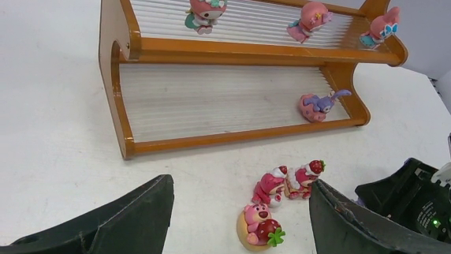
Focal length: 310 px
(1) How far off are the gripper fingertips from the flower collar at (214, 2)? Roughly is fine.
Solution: It's 26 cm.
